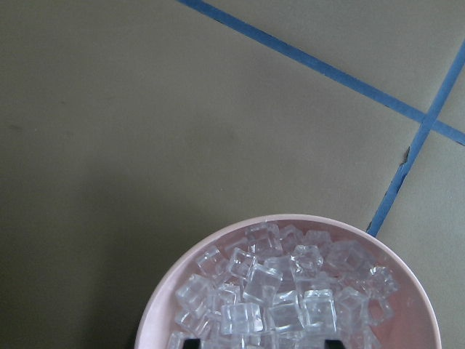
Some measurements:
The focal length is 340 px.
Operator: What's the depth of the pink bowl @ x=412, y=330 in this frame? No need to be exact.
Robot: 24 cm.
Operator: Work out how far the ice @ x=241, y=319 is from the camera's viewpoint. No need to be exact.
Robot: 24 cm.
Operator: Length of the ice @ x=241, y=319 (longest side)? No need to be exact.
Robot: 3 cm.
